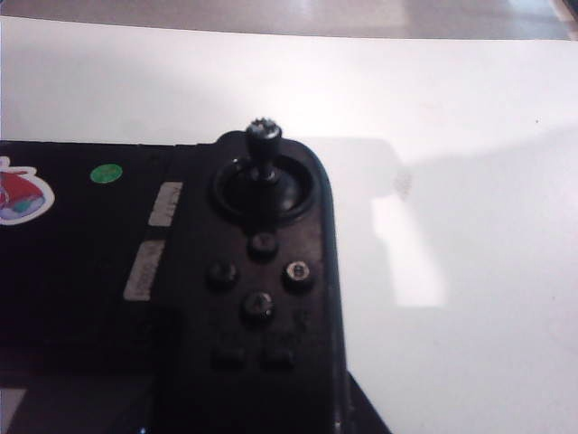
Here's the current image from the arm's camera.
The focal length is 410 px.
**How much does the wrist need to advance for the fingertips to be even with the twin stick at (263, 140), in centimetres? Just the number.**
2.6

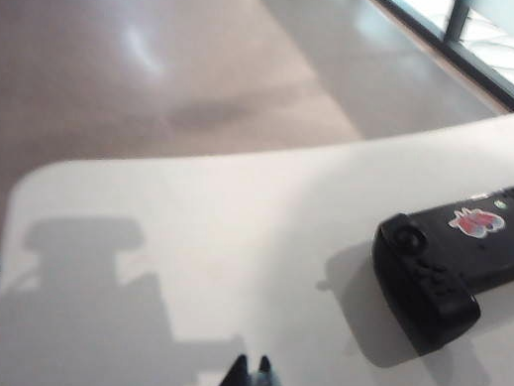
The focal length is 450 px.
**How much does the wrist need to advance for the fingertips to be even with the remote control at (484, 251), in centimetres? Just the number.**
24.5

